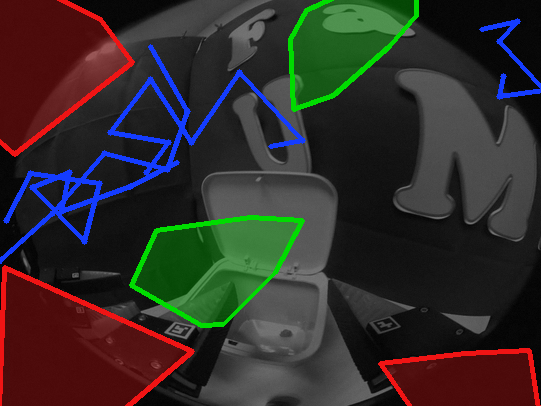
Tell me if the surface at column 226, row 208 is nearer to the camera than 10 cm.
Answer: No.
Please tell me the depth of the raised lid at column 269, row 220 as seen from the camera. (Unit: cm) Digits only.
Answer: 30.4
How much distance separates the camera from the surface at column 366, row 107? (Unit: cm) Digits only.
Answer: 26.6
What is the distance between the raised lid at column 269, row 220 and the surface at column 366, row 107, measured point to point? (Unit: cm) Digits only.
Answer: 30.5
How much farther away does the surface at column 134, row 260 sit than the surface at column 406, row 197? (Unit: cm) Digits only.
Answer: 40.2
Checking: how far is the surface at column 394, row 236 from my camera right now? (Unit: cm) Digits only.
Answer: 32.7
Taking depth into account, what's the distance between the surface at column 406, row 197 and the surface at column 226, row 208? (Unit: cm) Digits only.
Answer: 35.6
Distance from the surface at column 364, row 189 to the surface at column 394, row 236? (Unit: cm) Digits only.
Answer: 14.2
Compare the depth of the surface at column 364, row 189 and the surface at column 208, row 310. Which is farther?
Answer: surface at column 364, row 189
